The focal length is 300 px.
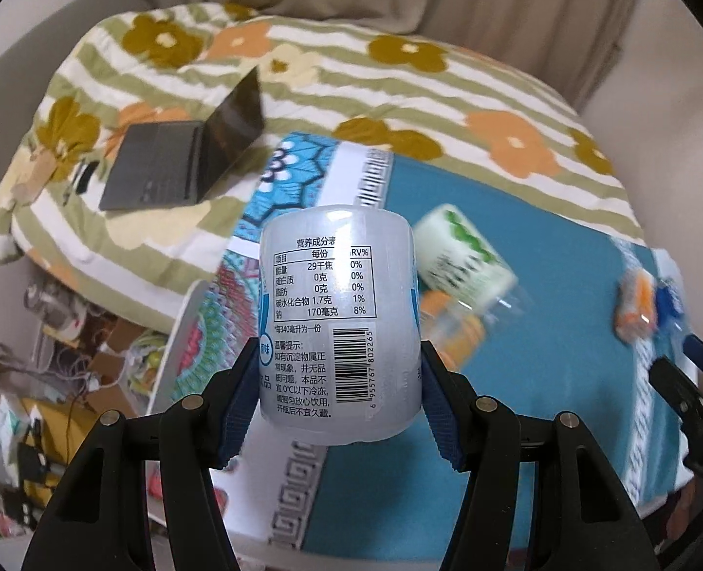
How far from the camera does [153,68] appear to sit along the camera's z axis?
1.853 ft

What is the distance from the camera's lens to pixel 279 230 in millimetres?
91

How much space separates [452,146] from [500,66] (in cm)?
67.2

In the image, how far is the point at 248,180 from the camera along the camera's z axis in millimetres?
514

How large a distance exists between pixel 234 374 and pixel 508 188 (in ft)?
2.24

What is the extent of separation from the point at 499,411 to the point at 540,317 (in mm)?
254

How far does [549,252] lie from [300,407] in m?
0.35

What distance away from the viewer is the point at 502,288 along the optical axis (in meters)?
0.21

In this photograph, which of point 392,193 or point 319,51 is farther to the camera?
point 319,51

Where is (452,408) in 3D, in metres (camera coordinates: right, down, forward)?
(0.028, 0.034, 0.076)

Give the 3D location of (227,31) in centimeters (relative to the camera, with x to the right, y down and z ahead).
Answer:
(-45.1, -93.1, 73.6)

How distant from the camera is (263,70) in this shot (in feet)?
2.18

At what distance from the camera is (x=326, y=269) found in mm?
85

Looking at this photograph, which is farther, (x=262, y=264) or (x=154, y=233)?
(x=154, y=233)

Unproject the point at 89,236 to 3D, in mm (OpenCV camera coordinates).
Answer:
(-546, -94, 443)

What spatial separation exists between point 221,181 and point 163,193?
12.1cm

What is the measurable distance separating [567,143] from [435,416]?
3.414 ft

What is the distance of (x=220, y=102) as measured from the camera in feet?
1.98

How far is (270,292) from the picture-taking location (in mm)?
90

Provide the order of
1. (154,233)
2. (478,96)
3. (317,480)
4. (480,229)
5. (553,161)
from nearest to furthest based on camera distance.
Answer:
(317,480), (480,229), (154,233), (553,161), (478,96)

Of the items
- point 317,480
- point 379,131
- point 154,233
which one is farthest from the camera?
point 379,131

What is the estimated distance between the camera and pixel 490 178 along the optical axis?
23.19 inches
